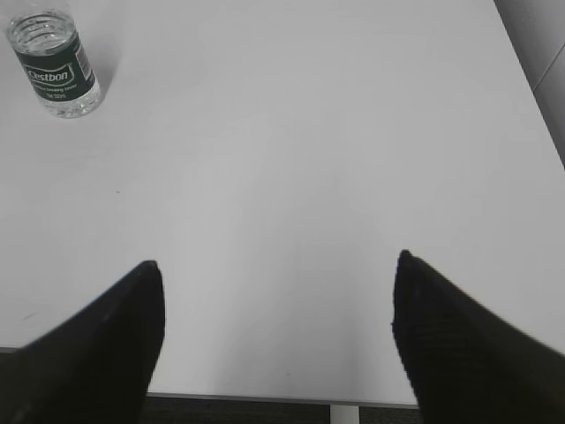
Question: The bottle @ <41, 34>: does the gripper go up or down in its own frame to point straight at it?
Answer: up

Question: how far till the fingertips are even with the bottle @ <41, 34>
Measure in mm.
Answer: 297 millimetres

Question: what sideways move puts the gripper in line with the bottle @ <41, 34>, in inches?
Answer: 7.7 inches left

